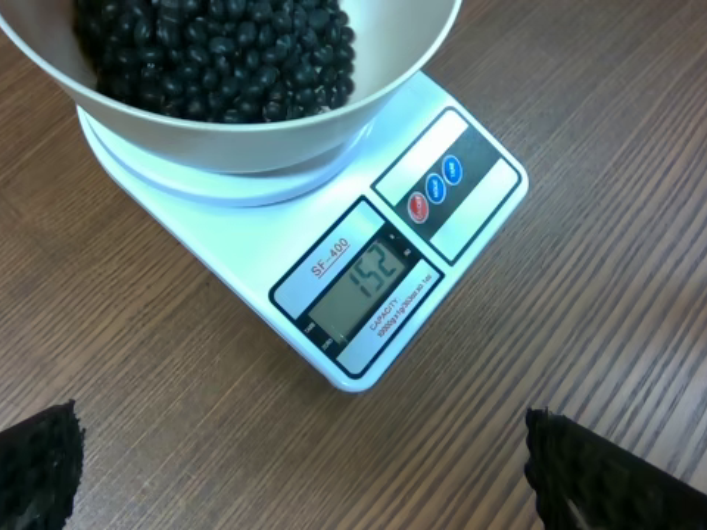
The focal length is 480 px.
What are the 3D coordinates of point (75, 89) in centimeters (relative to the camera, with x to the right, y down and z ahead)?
(-7.8, -5.0, 12.8)

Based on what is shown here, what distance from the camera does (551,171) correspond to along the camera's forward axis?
0.29 m

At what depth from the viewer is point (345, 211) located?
0.23m

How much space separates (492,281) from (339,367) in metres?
0.10

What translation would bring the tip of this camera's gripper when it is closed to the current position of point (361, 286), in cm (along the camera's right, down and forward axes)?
(1.2, -2.4, 12.7)

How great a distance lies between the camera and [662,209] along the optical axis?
29.5 centimetres

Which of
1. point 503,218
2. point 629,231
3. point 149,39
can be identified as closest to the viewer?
point 149,39

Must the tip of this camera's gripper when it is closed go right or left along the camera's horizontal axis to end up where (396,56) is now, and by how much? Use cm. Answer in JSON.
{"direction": "right", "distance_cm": 2.6}

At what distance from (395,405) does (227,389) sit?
80mm

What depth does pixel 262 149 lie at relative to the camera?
154mm

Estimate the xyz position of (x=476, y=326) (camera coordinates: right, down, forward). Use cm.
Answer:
(6.2, 3.1, 25.0)

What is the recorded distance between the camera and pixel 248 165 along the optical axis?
6.73 inches

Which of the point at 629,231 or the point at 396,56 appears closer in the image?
the point at 396,56

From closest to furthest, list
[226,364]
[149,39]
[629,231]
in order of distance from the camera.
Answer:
[149,39] < [226,364] < [629,231]

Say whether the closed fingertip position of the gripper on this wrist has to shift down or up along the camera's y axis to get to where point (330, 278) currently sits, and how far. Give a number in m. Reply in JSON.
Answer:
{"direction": "up", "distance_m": 0.028}

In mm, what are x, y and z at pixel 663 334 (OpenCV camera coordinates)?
(168, 38, 272)

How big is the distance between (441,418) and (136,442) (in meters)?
0.14

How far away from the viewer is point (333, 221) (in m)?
0.22

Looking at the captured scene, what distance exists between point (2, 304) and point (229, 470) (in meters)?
0.13

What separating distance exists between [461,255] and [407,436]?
0.09m

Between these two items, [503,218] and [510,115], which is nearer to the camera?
[503,218]

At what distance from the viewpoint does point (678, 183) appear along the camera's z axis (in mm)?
303

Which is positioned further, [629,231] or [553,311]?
[629,231]

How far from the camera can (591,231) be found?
0.919ft

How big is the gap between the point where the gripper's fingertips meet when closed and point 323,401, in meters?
0.13

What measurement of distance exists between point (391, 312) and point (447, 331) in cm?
3.9

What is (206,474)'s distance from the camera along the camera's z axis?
0.20 m
